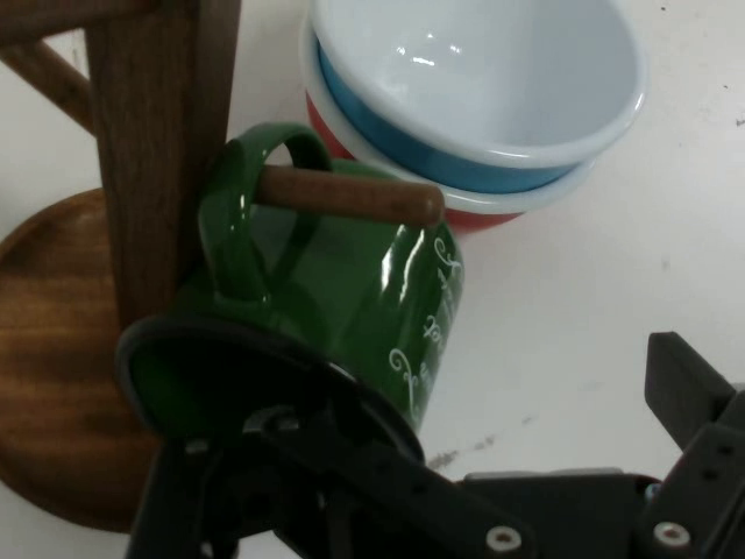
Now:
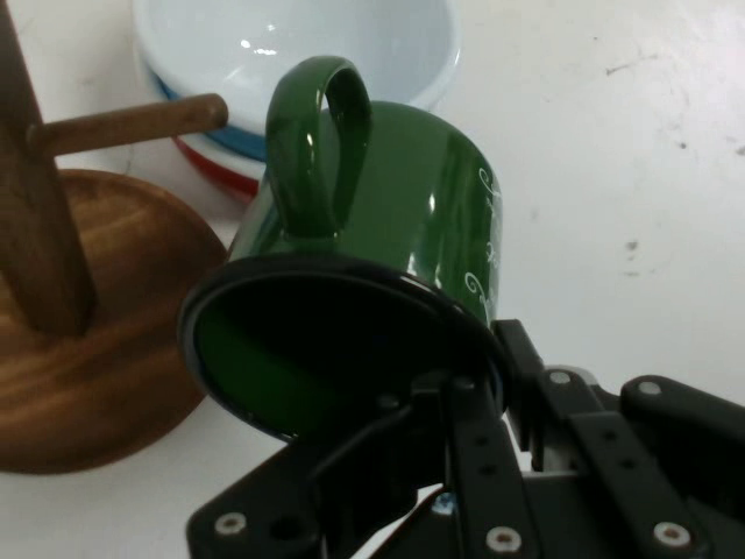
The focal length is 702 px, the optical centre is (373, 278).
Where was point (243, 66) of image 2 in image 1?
[392, 74]
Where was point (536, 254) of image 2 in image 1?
[665, 307]
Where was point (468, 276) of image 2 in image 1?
moved
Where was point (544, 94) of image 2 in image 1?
[674, 139]
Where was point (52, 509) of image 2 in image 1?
hidden
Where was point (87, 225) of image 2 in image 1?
hidden
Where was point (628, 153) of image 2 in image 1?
out of view
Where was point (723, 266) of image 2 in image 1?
out of view
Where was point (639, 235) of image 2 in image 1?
out of view
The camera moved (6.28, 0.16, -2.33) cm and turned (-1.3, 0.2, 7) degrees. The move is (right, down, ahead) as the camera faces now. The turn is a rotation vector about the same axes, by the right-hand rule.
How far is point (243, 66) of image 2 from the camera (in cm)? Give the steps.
Match in image 1: (392, 74)
Lens distortion: small
Without the rotation = (392, 74) rotated by (1.3, -0.2, -7) degrees = (364, 56)
Shift in x = 364 - 243 = 121 px
Pixels from centre = 364 - 373 = -9 px
Depth = (focal length * move right - pixels from centre * move ahead) / shift = (702 * 6.28 - (-9) * (-2.33)) / 121 = (4408.56 - 20.97) / 121 = 4387.59 / 121 = 36.3 cm
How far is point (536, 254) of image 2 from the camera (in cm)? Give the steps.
Match in image 1: (665, 307)
Lens distortion: small
Without the rotation = (665, 307) rotated by (1.3, -0.2, -7) degrees = (662, 255)
Shift in x = 662 - 536 = 126 px
Pixels from centre = 662 - 373 = 289 px
Depth = (focal length * move right - pixels from centre * move ahead) / shift = (702 * 6.28 - 289 * (-2.33)) / 126 = (4408.56 - (-673.37)) / 126 = 5081.93 / 126 = 40.3 cm
